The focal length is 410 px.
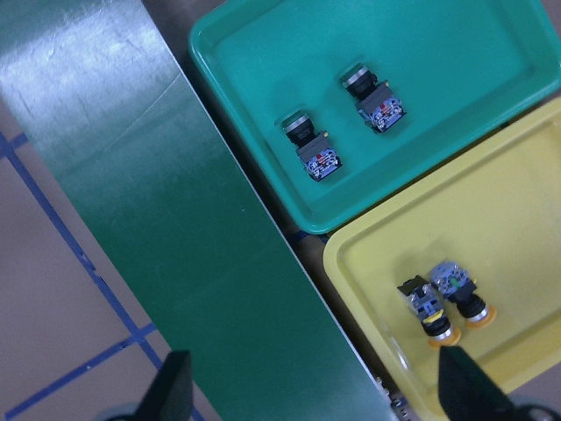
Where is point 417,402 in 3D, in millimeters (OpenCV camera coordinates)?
(151, 214, 455)

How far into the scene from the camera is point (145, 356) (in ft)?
1.524

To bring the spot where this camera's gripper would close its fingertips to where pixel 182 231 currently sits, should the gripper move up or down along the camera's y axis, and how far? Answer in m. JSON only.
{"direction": "up", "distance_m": 0.038}

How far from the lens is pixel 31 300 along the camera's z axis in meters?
0.453

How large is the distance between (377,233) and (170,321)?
23.7 centimetres

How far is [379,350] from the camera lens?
44.2 cm

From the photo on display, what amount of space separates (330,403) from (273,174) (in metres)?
0.236

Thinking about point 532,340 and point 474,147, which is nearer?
point 474,147

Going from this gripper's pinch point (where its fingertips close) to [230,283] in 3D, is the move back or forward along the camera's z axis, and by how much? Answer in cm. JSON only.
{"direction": "forward", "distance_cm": 22.6}

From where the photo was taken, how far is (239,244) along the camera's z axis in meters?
0.382

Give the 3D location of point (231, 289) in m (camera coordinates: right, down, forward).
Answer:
(-0.048, 0.075, 0.386)

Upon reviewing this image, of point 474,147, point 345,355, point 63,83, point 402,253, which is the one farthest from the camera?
point 402,253

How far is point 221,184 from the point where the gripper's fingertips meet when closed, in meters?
0.241

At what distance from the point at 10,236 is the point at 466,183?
0.505 m

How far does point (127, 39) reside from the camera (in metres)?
0.359

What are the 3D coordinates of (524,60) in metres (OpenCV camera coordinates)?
(0.262, -0.162, 0.439)

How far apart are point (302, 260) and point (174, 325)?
154mm

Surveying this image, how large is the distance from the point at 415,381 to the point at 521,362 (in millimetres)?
122

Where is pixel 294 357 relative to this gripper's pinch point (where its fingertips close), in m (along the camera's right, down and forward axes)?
(0.000, 0.085, 0.236)

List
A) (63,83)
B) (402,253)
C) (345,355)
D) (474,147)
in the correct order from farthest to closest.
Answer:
(402,253) > (474,147) > (345,355) > (63,83)

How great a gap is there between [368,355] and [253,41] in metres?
0.375

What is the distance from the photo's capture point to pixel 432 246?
1.515ft

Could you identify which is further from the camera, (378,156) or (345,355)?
(378,156)

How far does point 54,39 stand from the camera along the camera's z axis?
14.06 inches

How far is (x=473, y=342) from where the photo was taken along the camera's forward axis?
0.479 metres

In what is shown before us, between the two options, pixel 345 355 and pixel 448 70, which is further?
pixel 448 70

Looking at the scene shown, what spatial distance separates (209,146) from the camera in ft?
1.220
